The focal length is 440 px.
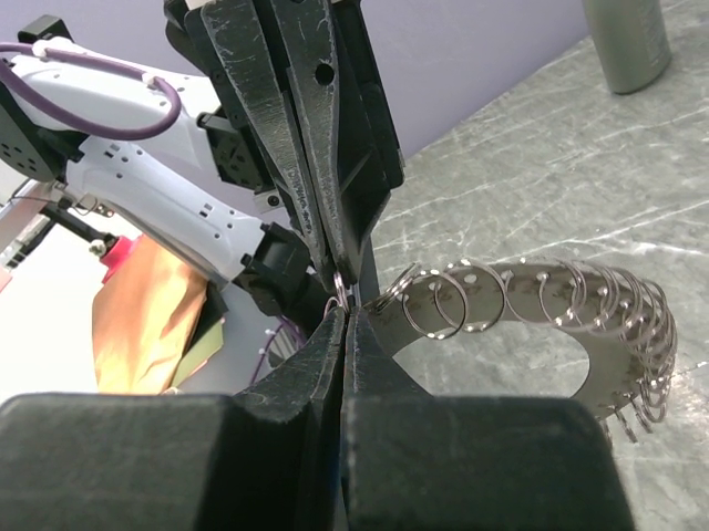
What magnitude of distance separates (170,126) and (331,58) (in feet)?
0.673

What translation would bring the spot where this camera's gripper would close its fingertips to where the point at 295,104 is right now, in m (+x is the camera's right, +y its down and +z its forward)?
(-0.021, -0.081, 0.021)

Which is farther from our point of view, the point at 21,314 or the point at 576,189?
the point at 21,314

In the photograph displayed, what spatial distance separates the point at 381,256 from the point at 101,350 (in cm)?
61.2

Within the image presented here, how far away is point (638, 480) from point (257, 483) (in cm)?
32.3

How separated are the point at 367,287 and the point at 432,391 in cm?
19.6

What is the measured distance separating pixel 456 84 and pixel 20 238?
10.075 feet

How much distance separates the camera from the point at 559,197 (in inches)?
18.47

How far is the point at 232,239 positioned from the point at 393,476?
1.522 ft

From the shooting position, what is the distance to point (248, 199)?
2.593 feet

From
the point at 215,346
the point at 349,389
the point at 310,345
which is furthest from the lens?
the point at 215,346

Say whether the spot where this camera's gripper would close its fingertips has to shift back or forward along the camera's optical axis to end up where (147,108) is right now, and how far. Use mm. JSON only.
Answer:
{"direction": "forward", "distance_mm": 171}

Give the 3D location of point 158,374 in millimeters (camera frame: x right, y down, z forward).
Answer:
(-349, 191, 741)

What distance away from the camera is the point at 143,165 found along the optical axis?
0.441 meters

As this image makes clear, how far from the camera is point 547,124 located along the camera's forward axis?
56.1 centimetres

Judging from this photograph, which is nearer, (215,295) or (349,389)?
(349,389)

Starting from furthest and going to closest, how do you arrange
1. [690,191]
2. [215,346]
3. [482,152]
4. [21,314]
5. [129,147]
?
[21,314], [215,346], [482,152], [129,147], [690,191]

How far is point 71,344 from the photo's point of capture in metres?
1.525

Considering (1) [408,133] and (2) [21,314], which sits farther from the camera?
(2) [21,314]

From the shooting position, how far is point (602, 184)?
1.461ft

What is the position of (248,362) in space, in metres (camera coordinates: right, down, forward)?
(-0.167, 0.145, 0.636)

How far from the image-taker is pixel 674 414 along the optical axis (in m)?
0.287

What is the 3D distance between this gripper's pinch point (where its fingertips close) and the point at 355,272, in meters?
0.015

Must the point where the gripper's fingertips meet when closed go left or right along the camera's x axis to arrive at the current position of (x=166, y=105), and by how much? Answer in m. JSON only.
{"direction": "left", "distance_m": 0.139}

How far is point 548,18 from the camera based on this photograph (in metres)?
0.643

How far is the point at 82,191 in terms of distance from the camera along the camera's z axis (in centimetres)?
45.2

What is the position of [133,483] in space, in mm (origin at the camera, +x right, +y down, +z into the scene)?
(-16, 15, 30)
